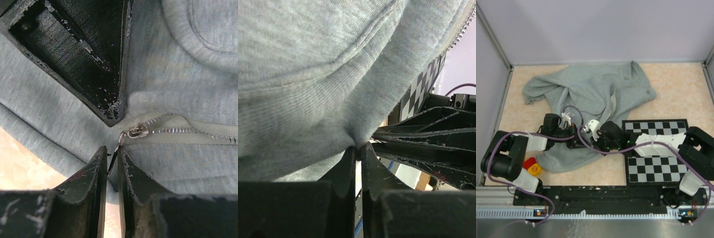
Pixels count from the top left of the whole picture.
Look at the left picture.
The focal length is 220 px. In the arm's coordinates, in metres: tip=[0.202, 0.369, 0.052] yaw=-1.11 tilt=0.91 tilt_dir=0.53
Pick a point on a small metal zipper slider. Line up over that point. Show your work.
Small metal zipper slider: pixel (137, 131)
Spot straight below the gripper: (115, 147)
Gap right in the picture ≈ 0.017 m
Gap up in the picture ≈ 0.013 m
Picture right, in the arm's axes = (cos(yaw), sin(yaw)) = (cos(-1.11), sin(-1.11)) = (0.445, -0.896)
Picture up, in the arm's axes = (-sin(yaw), cos(yaw)) = (0.896, 0.445)
Move = gap right · picture right + gap up · picture up = 0.017 · (0.445, -0.896) + 0.013 · (0.896, 0.445) = (0.019, -0.009) m
New position = tip + move = (0.202, 0.369) + (0.019, -0.009) = (0.221, 0.360) m
Distance to move = √(0.019² + (-0.009)²) = 0.021 m
Lined up to begin with (within 0.02 m)? 0.021 ≥ 0.02, so no
